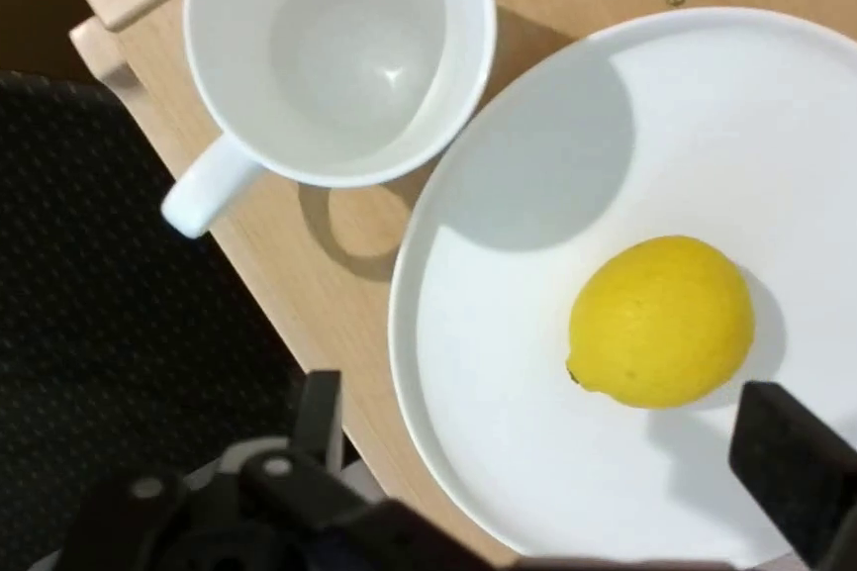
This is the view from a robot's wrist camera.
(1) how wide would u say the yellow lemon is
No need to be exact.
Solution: approximately 70 mm
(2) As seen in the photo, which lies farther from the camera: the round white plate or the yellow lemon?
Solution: the round white plate
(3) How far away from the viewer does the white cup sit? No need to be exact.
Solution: approximately 303 mm
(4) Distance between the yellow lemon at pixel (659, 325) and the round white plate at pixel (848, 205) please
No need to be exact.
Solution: approximately 120 mm
